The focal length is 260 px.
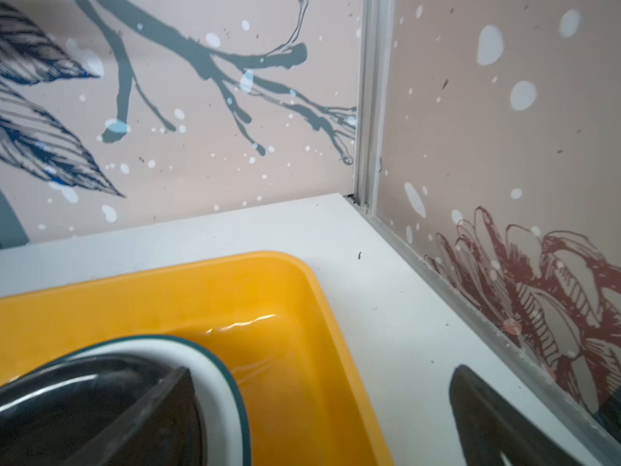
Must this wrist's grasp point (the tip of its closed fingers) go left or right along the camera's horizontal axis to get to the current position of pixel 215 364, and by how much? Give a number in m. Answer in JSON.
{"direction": "left", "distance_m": 0.067}

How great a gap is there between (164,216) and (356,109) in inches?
15.42

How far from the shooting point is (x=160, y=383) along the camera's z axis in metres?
0.09

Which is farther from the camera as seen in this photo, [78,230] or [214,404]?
[78,230]

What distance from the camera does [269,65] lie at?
0.42 meters

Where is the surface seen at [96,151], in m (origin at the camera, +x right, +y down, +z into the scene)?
(-0.321, -0.114, 0.405)

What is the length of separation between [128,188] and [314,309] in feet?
1.30

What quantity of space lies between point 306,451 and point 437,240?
0.997ft

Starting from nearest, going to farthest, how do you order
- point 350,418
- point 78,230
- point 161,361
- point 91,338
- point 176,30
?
point 350,418 < point 161,361 < point 91,338 < point 176,30 < point 78,230

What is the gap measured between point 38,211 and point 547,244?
25.98 inches

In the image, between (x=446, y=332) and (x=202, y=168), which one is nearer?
(x=446, y=332)

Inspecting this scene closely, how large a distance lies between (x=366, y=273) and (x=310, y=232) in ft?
0.39

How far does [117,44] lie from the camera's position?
0.36m

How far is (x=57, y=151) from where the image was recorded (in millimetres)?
392

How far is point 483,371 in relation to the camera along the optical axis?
222 millimetres

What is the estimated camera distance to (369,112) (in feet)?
1.52

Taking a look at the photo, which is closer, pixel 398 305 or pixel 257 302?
pixel 257 302

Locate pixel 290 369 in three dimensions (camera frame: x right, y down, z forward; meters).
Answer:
(-0.017, 0.109, 0.227)

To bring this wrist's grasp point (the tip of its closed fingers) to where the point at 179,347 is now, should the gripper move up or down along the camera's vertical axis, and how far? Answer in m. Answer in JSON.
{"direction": "down", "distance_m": 0.025}

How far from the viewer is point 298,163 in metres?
0.50

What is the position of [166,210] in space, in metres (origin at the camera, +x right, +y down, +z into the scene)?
(-0.251, -0.037, 0.469)

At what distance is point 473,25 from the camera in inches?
10.16

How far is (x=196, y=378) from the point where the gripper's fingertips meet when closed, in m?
0.11

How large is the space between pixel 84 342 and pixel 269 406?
0.569 ft

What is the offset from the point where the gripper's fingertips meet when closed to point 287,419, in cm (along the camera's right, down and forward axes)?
(-2.2, 7.9, 10.0)

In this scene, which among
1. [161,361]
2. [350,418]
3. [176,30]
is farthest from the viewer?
[176,30]

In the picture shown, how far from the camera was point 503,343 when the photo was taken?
0.30m
